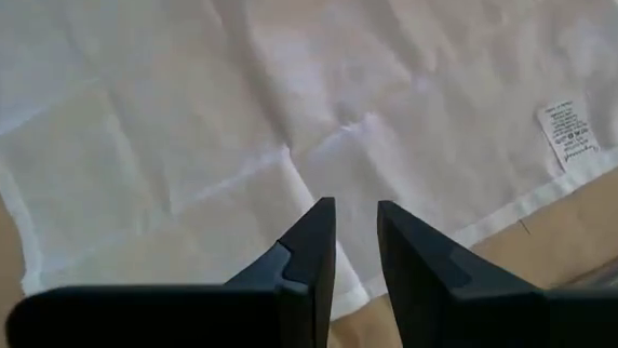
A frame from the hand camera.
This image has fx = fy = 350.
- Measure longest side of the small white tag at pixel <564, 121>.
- 4.3 centimeters.
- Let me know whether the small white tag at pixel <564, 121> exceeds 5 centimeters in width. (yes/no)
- No.
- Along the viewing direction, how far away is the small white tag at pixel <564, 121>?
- 23.3 centimeters.
